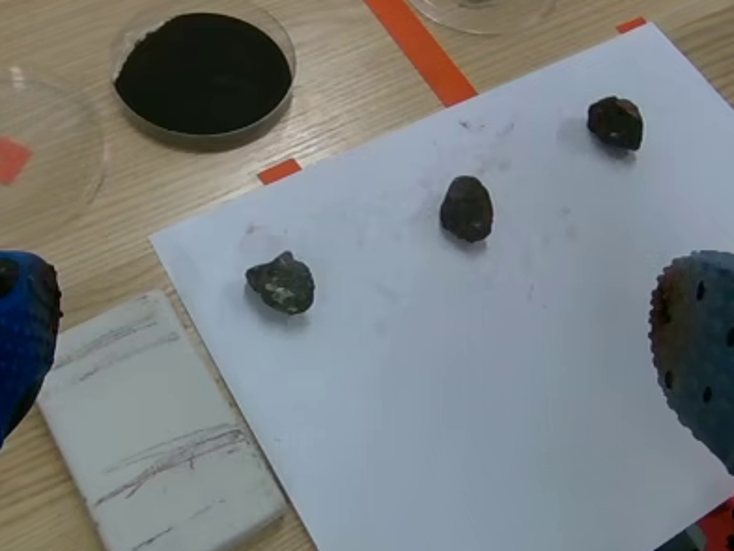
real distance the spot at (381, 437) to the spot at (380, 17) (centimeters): 22.5
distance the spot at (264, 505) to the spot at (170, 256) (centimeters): 11.4
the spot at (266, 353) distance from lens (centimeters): 29.7
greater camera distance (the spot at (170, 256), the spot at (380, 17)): spot at (380, 17)
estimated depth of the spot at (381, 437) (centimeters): 29.0
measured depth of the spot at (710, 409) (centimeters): 10.2
